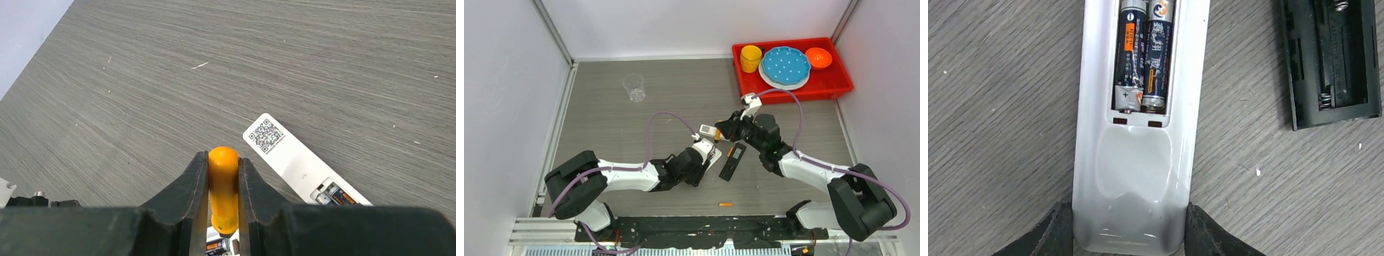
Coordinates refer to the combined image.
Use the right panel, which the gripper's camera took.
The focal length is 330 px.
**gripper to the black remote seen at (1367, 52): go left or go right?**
Right.

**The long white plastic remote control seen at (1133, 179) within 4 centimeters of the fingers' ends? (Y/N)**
Y.

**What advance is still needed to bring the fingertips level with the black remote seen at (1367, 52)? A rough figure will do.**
5 centimeters.

